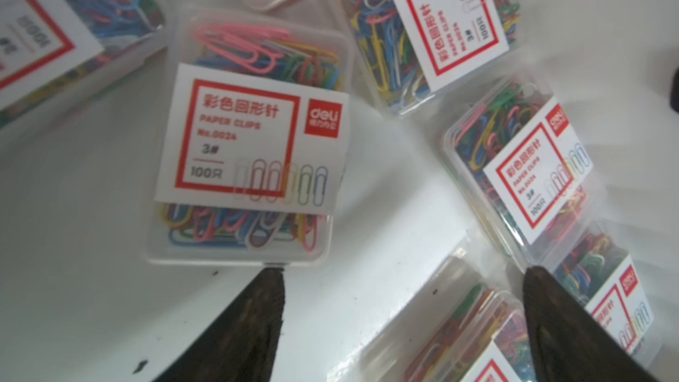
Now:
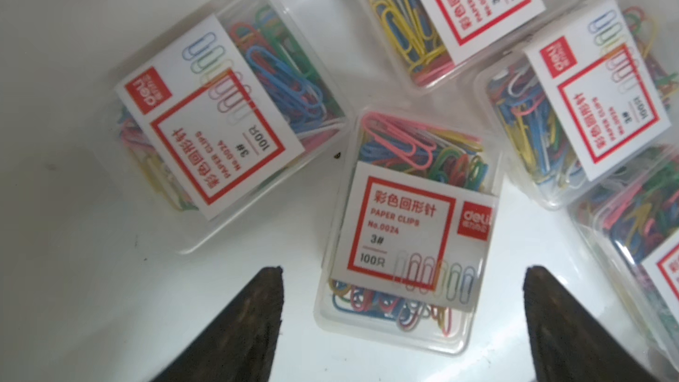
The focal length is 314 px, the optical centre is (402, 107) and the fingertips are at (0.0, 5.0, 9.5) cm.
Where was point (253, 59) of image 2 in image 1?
out of view
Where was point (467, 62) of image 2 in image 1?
out of view
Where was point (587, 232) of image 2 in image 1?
[444, 154]
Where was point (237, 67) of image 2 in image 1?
out of view
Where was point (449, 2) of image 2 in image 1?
out of view
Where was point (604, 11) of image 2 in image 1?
out of view
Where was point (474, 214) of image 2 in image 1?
[322, 112]
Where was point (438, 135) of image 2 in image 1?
[285, 44]
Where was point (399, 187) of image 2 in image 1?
[233, 89]
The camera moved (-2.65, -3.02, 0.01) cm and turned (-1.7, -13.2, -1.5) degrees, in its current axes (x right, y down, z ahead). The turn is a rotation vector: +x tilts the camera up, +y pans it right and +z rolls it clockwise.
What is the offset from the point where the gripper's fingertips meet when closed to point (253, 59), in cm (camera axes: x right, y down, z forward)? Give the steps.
Match in image 1: out of view, so can't triangulate
Estimated depth ≈ 9.6 cm
Right of the camera = (x − centre x) × depth ÷ focal length = (253 − 402) × 9.6 ÷ 314 = -4.6 cm
Down from the camera = (y − centre y) × depth ÷ focal length = (59 − 107) × 9.6 ÷ 314 = -1.5 cm
Offset = (right, down, depth) − fingertips = (-4.6, -1.5, 9.6) − (0.0, 5.0, 9.5) = (-4.6, -6.5, 0.1) cm
Between the fingers? no
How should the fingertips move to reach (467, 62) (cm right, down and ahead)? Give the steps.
Match in image 1: out of view, so can't triangulate
Estimated depth ≈ 10.3 cm
Right of the camera = (x − centre x) × depth ÷ focal length = (467 − 402) × 10.3 ÷ 314 = 2.1 cm
Down from the camera = (y − centre y) × depth ÷ focal length = (62 − 107) × 10.3 ÷ 314 = -1.5 cm
Offset = (right, down, depth) − fingertips = (2.1, -1.5, 10.3) − (0.0, 5.0, 9.5) = (2.1, -6.5, 0.8) cm
Between the fingers? no
